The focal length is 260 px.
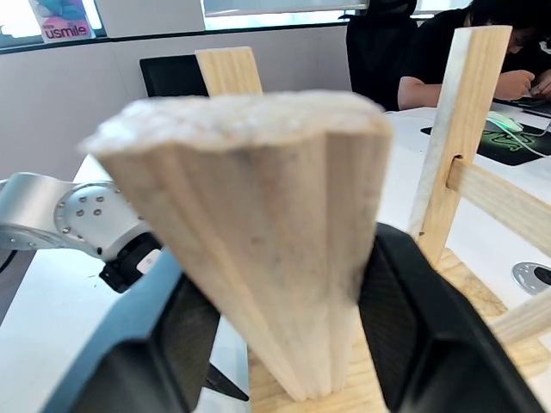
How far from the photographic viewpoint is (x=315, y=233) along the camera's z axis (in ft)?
0.20

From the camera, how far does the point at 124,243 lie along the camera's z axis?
20.7cm

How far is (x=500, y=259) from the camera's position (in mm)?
269

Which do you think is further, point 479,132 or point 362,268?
point 479,132

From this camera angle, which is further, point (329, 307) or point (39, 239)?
point (39, 239)

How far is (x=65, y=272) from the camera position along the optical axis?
329 mm

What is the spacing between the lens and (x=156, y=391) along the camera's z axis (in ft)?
0.20

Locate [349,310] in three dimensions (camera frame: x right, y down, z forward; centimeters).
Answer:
(2.3, 2.9, 8.4)

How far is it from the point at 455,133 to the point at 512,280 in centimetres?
18.4

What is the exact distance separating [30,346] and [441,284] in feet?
1.18

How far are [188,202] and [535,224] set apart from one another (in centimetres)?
16.2

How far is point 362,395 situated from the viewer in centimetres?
18.1

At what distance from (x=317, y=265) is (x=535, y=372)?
0.23 m

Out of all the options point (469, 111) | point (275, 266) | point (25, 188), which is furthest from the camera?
point (25, 188)

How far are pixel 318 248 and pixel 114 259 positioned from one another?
203 mm

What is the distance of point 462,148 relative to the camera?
167 mm

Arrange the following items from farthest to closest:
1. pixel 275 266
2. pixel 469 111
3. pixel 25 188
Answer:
pixel 25 188 → pixel 469 111 → pixel 275 266

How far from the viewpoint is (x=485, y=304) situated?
232 mm

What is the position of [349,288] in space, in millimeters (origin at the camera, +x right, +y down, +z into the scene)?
(20, 20, 75)

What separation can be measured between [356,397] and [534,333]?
0.368ft

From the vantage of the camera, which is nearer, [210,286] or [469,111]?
[210,286]

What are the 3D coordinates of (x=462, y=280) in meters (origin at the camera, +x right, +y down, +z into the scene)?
(0.178, 0.061, 0.254)

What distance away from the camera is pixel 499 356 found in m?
0.05
